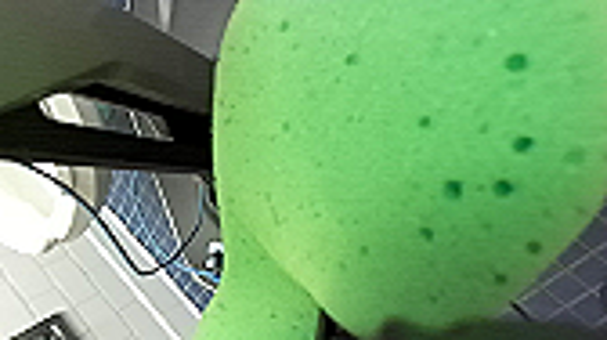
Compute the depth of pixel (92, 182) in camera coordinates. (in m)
Looks like 0.499 meters.
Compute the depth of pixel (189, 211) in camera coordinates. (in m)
Looks like 0.516 meters.
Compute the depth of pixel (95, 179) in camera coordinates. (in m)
Looks like 0.502 meters.
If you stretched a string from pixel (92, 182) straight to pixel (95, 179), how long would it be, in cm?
Best guess: 0.8 centimeters.
